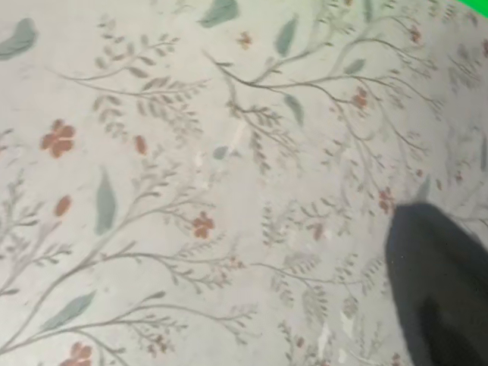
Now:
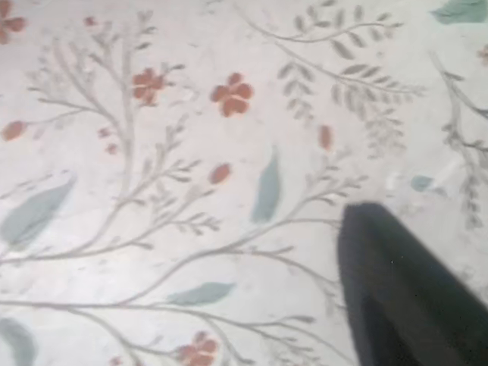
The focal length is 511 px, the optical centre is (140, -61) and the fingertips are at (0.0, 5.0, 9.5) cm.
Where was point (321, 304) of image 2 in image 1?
[168, 277]
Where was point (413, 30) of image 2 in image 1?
[187, 40]
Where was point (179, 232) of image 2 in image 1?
[38, 268]
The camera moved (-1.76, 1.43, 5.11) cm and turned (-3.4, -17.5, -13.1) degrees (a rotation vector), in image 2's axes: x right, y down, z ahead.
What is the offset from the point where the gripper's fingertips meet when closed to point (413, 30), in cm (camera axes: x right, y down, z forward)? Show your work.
In image 1: (187, 40)
Lens distortion: small
With the camera's turn undone = (187, 40) rotated by (3.4, 17.5, 13.1) degrees = (328, 42)
Shift in x = 328 − 413 = -85 px
Pixels from centre = 328 − 140 = 188 px
Depth = (focal length × move right − pixels from centre × move ahead) / shift = (511 × (-1.76) − 188 × 5.11) / (-85) = (-899.36 − 960.68) / (-85) = -1860.04 / (-85) = 21.9 cm
Right of the camera ≈ 11.7 cm
Down from the camera ≈ 3.6 cm
From the fingertips = (right, down, depth) − fingertips = (11.7, 3.6, 21.9) − (0.0, 5.0, 9.5) = (11.7, -1.4, 12.4) cm
If I closed now, would that point be between the fingertips? no
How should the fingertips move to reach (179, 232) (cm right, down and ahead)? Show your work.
In image 1: (38, 268)
Lens distortion: small, but non-square pixels can throw off triangulation
Estimated depth ≈ 19.7 cm
Right of the camera ≈ 1.5 cm
Down from the camera ≈ 10.6 cm
From the fingertips = (right, down, depth) − fingertips = (1.5, 10.6, 19.7) − (0.0, 5.0, 9.5) = (1.5, 5.6, 10.2) cm
If I closed now, would that point be between the fingertips? no
